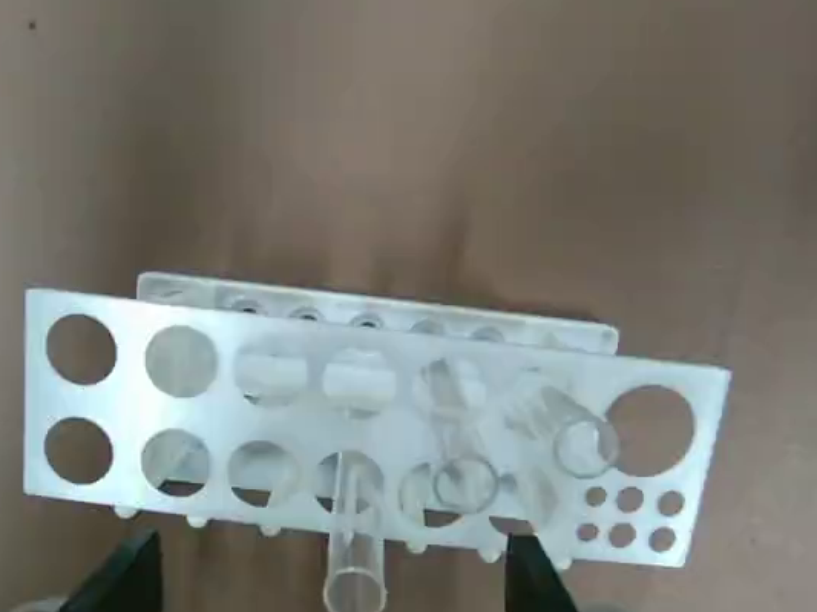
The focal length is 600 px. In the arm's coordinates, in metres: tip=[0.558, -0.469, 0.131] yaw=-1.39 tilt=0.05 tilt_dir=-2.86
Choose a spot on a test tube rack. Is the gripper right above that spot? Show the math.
Test tube rack: at (373, 421)
Going straight down, the gripper lands at: (342, 505)
Offset right in the picture ≈ 0.009 m
Offset up in the picture ≈ 0.023 m
Picture right, in the arm's axes = (cos(yaw), sin(yaw)) = (cos(-1.39), sin(-1.39)) = (0.180, -0.984)
Picture up, in the arm's axes = (-sin(yaw), cos(yaw)) = (0.984, 0.180)
Move = offset right · picture right + offset up · picture up = 0.009 · (0.180, -0.984) + 0.023 · (0.984, 0.180) = (0.024, -0.005) m
New position = tip + move = (0.558, -0.469) + (0.024, -0.005) = (0.582, -0.474) m
Length of the move = √(0.024² + (-0.005)²) = 0.025 m
Lined up (within 0.02 m)? 0.025 ≥ 0.02, so no
